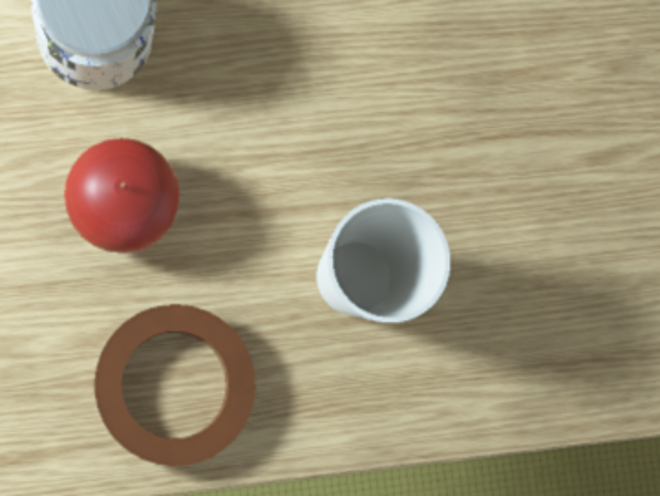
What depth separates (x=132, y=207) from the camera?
2.858 ft

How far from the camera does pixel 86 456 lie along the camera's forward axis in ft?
3.008

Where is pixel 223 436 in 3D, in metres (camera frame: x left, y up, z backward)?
(0.075, -0.133, -0.912)

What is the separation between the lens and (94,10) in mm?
860

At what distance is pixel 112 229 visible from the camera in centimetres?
87.5

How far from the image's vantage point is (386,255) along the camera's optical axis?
96.0 centimetres

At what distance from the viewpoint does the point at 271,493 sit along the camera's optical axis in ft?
6.107

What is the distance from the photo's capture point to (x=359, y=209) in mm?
855

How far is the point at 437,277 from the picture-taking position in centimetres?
86.9

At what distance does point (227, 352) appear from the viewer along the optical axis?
91.9 centimetres

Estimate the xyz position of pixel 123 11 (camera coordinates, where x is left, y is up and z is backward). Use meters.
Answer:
(0.138, 0.158, -0.863)

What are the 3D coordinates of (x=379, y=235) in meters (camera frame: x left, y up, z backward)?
(-0.035, 0.009, -0.936)
